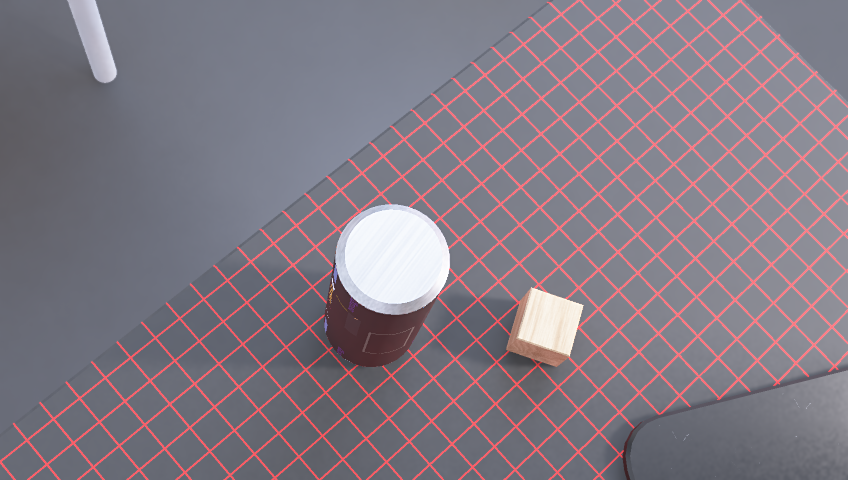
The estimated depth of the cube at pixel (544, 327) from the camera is sixty-two centimetres.
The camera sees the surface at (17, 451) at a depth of fifty-nine centimetres.
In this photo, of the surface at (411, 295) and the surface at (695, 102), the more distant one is the surface at (695, 102).
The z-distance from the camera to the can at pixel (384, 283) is fifty centimetres.
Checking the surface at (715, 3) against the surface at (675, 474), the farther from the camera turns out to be the surface at (715, 3).
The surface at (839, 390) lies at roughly sixty-five centimetres from the camera.
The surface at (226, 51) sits one hundred forty-two centimetres from the camera.
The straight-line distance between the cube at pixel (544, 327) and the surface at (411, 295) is thirteen centimetres.
